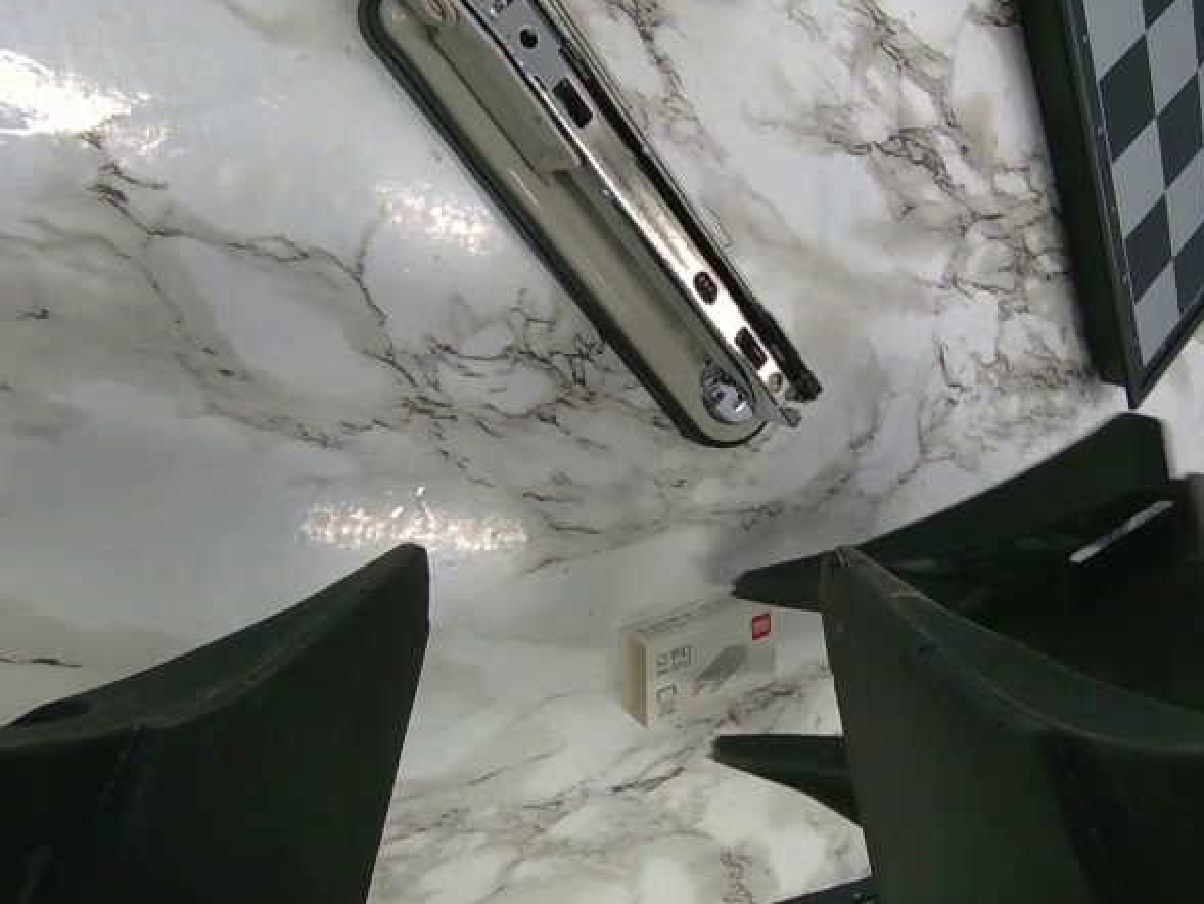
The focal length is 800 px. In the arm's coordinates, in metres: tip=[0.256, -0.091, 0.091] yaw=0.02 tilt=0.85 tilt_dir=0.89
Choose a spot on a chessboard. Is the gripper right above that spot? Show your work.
Chessboard: pixel (1170, 64)
Where the gripper would land: (459, 471)
Gap right in the image: about 0.304 m
Gap up in the image: about 0.128 m
Image right, in the arm's axes = (cos(yaw), sin(yaw)) = (cos(0.02), sin(0.02)) = (1.000, 0.020)
Image up, in the arm's axes = (-sin(yaw), cos(yaw)) = (-0.020, 1.000)
Move = gap right * image right + gap up * image up = 0.304 * (1.000, 0.020) + 0.128 * (-0.020, 1.000) = (0.301, 0.134) m
Goal = tip + move = (0.256, -0.091) + (0.301, 0.134) = (0.557, 0.043) m
Distance to move = sqrt(0.301^2 + 0.134^2) = 0.329 m
Lined up (within 0.02 m)? 0.329 >= 0.02, so no
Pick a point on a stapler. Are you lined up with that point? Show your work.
Stapler: pixel (475, 37)
Where the gripper would land: (459, 471)
Gap right in the image: about -0.002 m
Gap up in the image: about 0.098 m
Image right, in the arm's axes = (cos(yaw), sin(yaw)) = (cos(0.02), sin(0.02)) = (1.000, 0.020)
Image up, in the arm's axes = (-sin(yaw), cos(yaw)) = (-0.020, 1.000)
Move = gap right * image right + gap up * image up = -0.002 * (1.000, 0.020) + 0.098 * (-0.020, 1.000) = (-0.004, 0.098) m
Goal = tip + move = (0.256, -0.091) + (-0.004, 0.098) = (0.252, 0.007) m
Distance to move = sqrt((-0.004)^2 + 0.098^2) = 0.098 m
Lined up (within 0.02 m)? 0.098 >= 0.02, so no
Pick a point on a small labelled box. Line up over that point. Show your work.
Small labelled box: pixel (691, 657)
Where the gripper would land: (459, 471)
Gap right in the image: about 0.067 m
Gap up in the image: about -0.070 m
Image right, in the arm's axes = (cos(yaw), sin(yaw)) = (cos(0.02), sin(0.02)) = (1.000, 0.020)
Image up, in the arm's axes = (-sin(yaw), cos(yaw)) = (-0.020, 1.000)
Move = gap right * image right + gap up * image up = 0.067 * (1.000, 0.020) + (-0.070) * (-0.020, 1.000) = (0.068, -0.069) m
Goal = tip + move = (0.256, -0.091) + (0.068, -0.069) = (0.324, -0.160) m
Distance to move = sqrt(0.068^2 + (-0.069)^2) = 0.097 m
Lined up before moving (within 0.02 m)? 0.097 >= 0.02, so no
